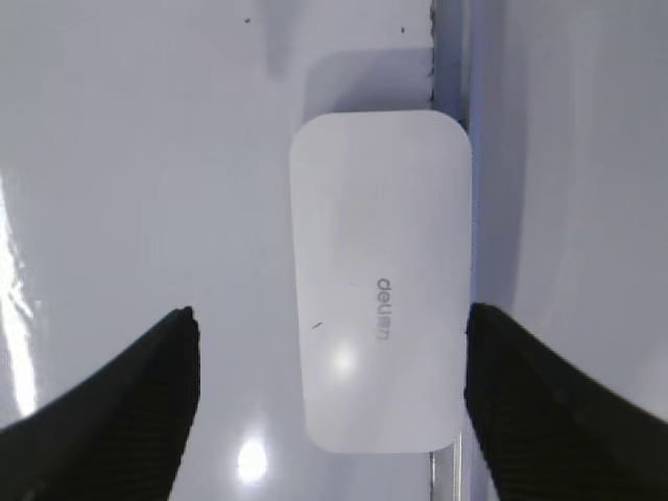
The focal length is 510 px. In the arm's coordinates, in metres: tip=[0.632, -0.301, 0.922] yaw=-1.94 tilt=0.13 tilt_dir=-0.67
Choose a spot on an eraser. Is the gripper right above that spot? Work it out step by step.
Eraser: at (378, 283)
Spot straight below the gripper: (321, 252)
Error right in the image ~ 0.020 m
Error up in the image ~ -0.010 m
Image right, in the arm's axes = (cos(yaw), sin(yaw)) = (cos(-1.94), sin(-1.94)) = (-0.361, -0.933)
Image up, in the arm's axes = (-sin(yaw), cos(yaw)) = (0.933, -0.361)
Move = error right * image right + error up * image up = 0.020 * (-0.361, -0.933) + (-0.010) * (0.933, -0.361) = (-0.017, -0.015) m
Goal = tip + move = (0.632, -0.301) + (-0.017, -0.015) = (0.615, -0.316) m
Distance to move = sqrt((-0.017)**2 + (-0.015)**2) = 0.023 m
Lined up (within 0.02 m)? 0.023 >= 0.02, so no
